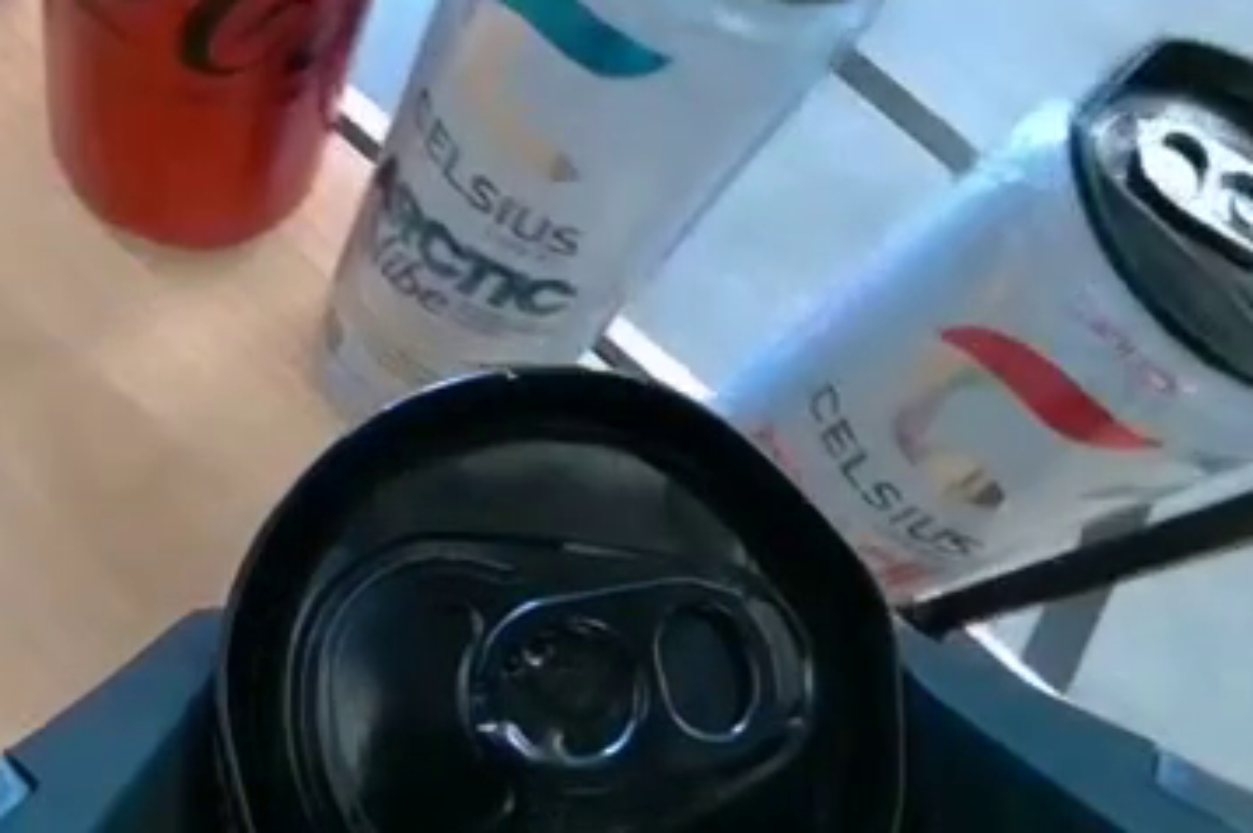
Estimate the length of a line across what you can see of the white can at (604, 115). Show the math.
Real size ≈ 5.3 cm
Edges: (423, 46), (740, 168)
Size in the image = sqrt((740 - 423)^2 + (168 - 46)^2) = 340 px
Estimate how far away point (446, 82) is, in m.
0.176
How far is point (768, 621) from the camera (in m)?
0.094
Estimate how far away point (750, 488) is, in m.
0.099
